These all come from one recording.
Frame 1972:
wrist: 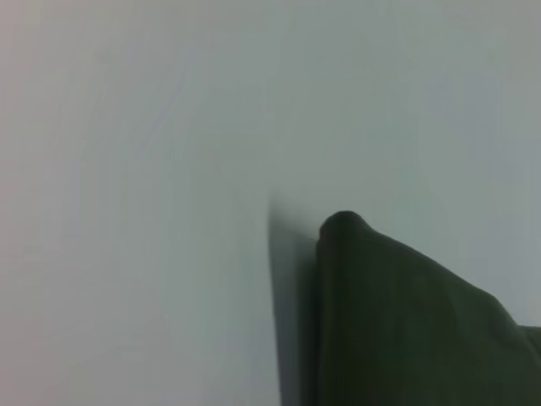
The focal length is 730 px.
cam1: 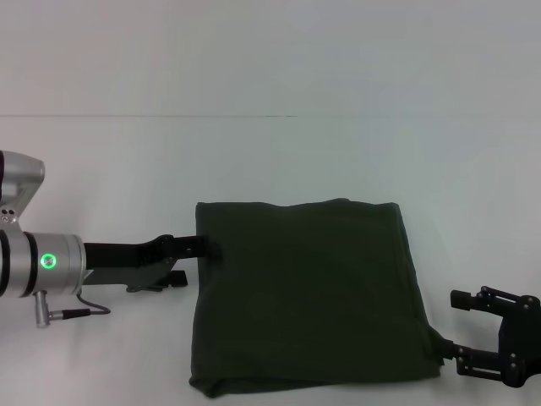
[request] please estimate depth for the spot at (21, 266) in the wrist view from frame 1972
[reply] Roughly 15 cm from the viewpoint.
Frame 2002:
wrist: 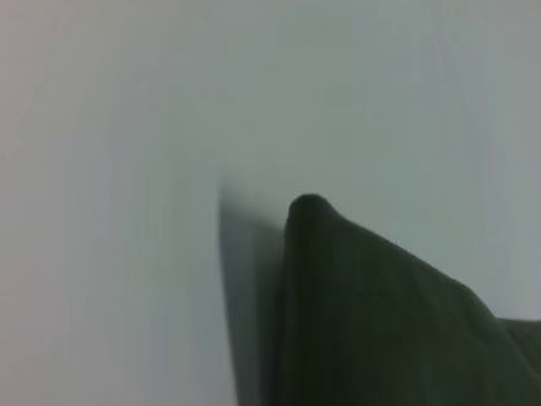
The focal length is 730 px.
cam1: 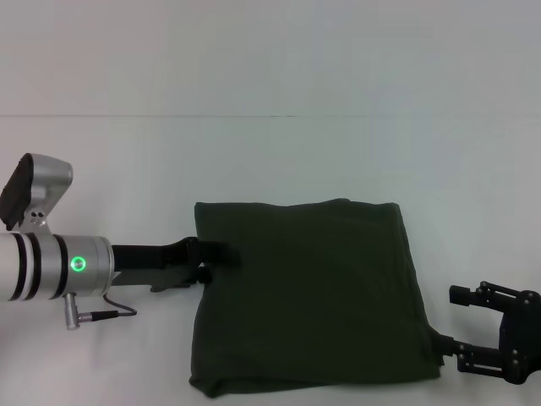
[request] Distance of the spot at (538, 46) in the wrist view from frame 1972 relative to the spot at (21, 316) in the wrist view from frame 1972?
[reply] ~52 cm
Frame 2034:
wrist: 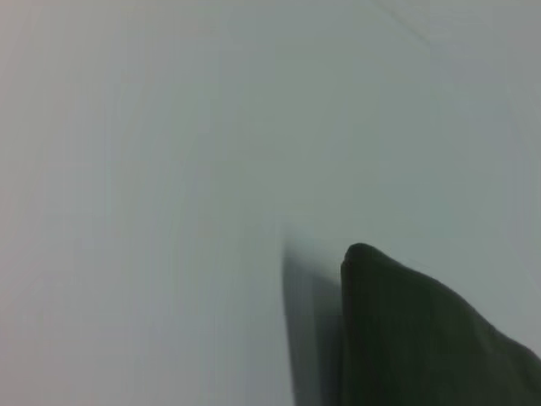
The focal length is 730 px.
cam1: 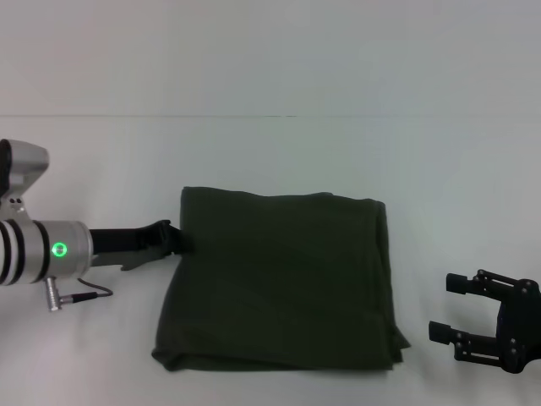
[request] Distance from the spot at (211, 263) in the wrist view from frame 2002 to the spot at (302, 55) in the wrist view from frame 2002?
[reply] Looks like 11 cm.
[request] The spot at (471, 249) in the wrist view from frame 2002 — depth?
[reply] 36 cm, roughly.
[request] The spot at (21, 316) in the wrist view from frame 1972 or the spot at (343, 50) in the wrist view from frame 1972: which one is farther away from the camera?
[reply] The more distant is the spot at (343, 50) in the wrist view from frame 1972.
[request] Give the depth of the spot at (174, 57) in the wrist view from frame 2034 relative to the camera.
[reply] The depth is 23 cm.
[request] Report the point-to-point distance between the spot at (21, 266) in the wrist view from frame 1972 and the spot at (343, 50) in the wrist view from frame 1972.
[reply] It comes to 19 cm.
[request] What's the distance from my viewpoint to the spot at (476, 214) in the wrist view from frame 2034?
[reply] Somewhere near 35 cm.
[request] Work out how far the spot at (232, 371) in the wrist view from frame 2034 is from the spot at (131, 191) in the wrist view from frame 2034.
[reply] I get 5 cm.
